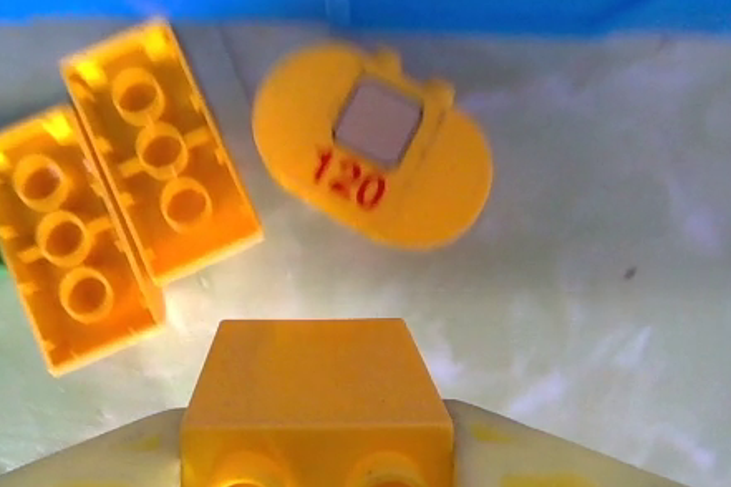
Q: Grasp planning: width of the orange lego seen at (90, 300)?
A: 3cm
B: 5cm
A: A
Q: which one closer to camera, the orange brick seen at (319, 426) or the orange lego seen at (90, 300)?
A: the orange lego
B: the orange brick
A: B
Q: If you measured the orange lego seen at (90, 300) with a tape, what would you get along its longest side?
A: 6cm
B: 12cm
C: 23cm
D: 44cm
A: A
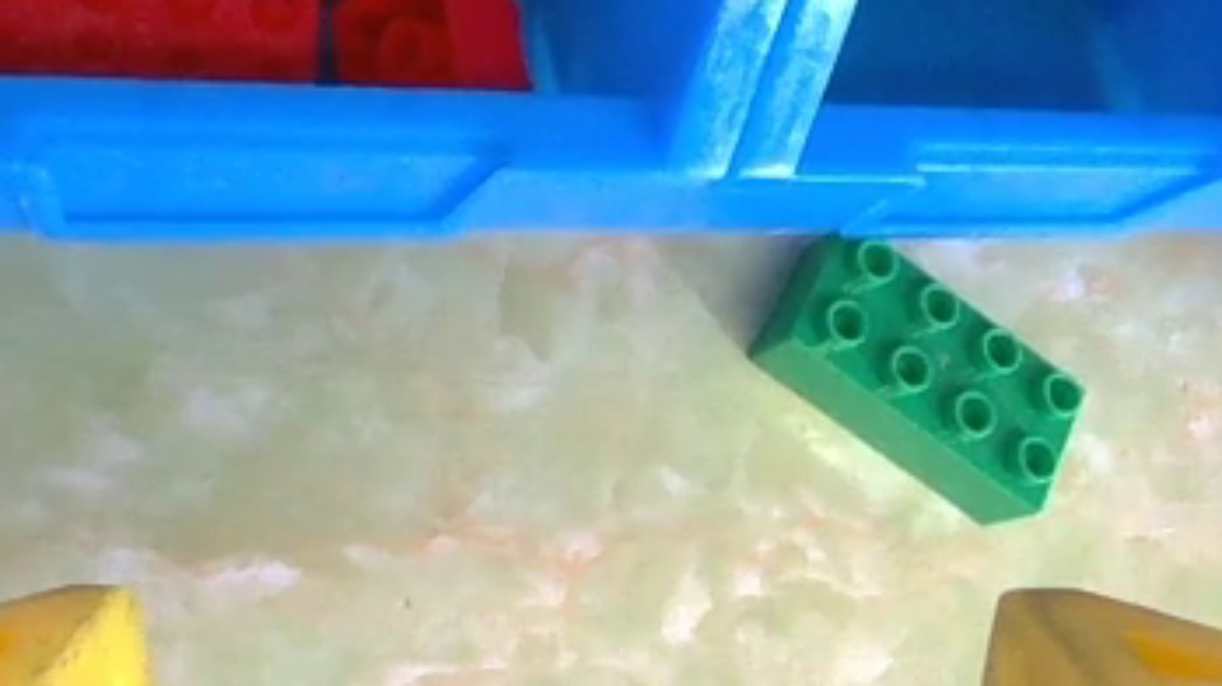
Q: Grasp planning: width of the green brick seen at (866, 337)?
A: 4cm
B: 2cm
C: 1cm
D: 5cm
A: A
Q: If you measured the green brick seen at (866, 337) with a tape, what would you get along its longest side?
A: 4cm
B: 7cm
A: B
